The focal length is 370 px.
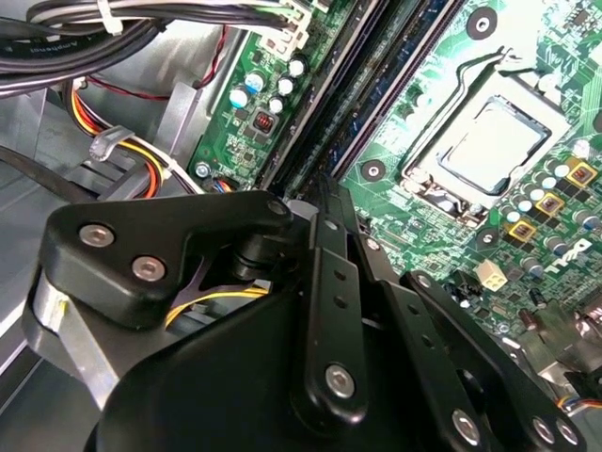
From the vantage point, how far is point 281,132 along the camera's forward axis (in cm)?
16.9

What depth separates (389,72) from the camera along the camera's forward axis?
0.15 metres

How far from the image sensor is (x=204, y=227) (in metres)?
0.09

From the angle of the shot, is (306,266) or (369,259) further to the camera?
(369,259)

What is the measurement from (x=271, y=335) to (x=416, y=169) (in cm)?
13.0

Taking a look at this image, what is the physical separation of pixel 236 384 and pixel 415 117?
144 mm

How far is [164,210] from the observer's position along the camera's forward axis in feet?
0.30

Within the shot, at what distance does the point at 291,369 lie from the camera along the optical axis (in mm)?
71

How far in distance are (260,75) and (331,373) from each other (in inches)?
5.09

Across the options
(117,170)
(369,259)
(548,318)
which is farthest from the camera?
(548,318)

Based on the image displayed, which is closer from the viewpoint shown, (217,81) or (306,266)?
(306,266)

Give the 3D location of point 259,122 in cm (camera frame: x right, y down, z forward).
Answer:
(-1.8, -4.5, 16.8)

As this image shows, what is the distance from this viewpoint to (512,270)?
20.5 centimetres

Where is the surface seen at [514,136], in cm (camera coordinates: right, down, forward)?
(9.6, -3.9, 16.6)

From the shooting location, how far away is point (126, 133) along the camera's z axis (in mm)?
164

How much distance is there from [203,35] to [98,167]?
0.290ft

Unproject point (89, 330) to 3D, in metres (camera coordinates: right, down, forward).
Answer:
(-0.039, 0.020, 0.068)

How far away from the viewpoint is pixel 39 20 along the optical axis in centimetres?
10.4

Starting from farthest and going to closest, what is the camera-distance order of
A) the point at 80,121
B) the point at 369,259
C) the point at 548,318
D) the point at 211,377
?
1. the point at 548,318
2. the point at 80,121
3. the point at 369,259
4. the point at 211,377

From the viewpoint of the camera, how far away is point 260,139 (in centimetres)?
17.8

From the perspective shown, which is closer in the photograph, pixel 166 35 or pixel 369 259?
pixel 369 259

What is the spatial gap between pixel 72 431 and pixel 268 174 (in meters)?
0.15

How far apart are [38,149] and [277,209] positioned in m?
0.11
